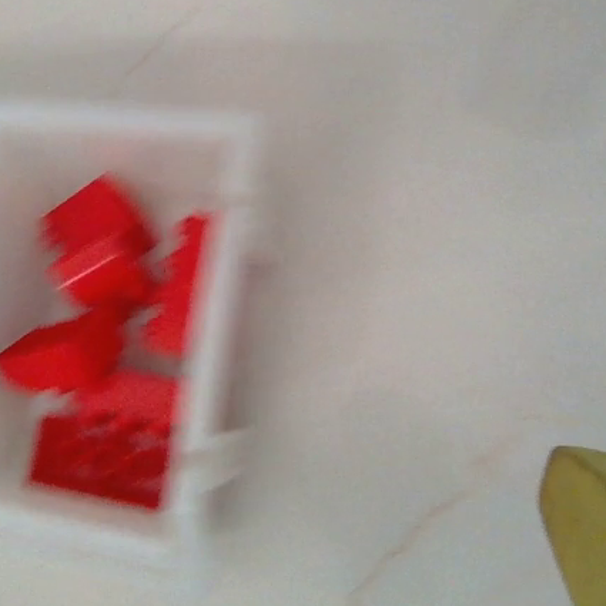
[request] Work out the camera-relative left/right, up/down and forward/back move that takes the red block at 100,273 to the spot where the chunky red lego at 63,357 is. Answer in millimetres.
[reply] 9 mm left, 34 mm down, 21 mm back
[request] Does the red block at 100,273 stay within the width that fits between gripper fingers opened to 47 mm? Write 1 for yes and 0 for no.
[reply] 1
